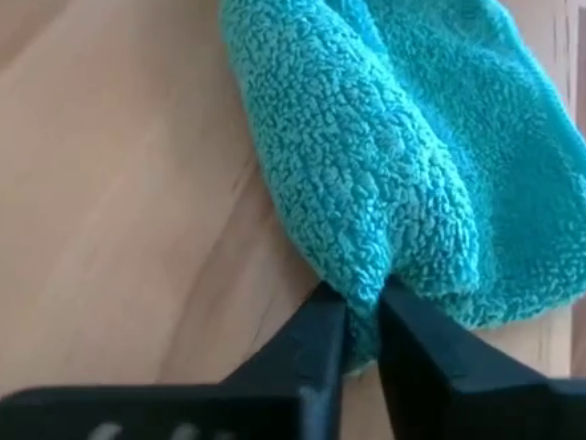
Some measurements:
Operator: I'm wondering how far pixel column 444, row 196 is from pixel column 517, row 63.
[A] 126 mm
[B] 77 mm
Robot: B
Operator: Depth-wise, pixel column 221, row 12 or pixel column 177, row 370: which comes first?
[A] pixel column 177, row 370
[B] pixel column 221, row 12
Robot: A
Operator: distance from camera to pixel column 181, row 271?
[A] 114 mm
[B] 40 mm
[C] 80 mm
[D] 57 mm
Robot: A
Operator: Depth of pixel column 517, row 63 from the viewer?
[A] 286 mm
[B] 151 mm
Robot: B
Operator: How far into the scene is pixel column 514, row 91, counting from the camera?
[A] 69 mm
[B] 309 mm
[C] 146 mm
Robot: C
Operator: How far back from the lens is pixel column 444, row 196?
[A] 199 mm
[B] 61 mm
[C] 34 mm
[D] 110 mm
Robot: D
Operator: At what distance from the camera does pixel column 29, row 330 appear?
[A] 104 mm
[B] 52 mm
Robot: A
